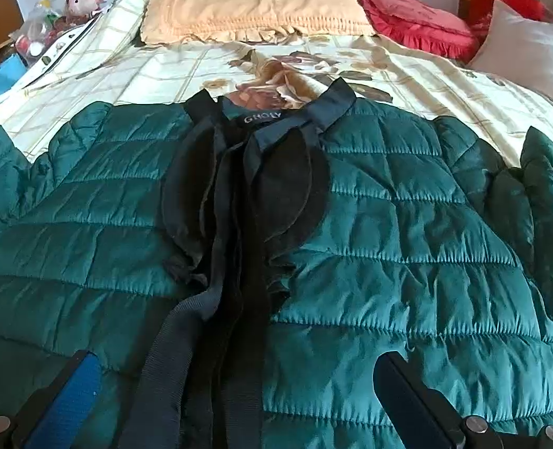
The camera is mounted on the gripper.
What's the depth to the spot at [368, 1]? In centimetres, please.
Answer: The spot at [368, 1] sits about 79.1 cm away.
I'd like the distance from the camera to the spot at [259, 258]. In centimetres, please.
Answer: Somewhere near 17.6 cm.
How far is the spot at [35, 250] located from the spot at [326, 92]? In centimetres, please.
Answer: 28.4 cm or so.
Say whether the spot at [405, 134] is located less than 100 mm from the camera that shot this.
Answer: no
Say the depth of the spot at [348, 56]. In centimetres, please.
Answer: Looks like 51.7 cm.
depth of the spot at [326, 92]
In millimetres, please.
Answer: I'd say 291 mm.
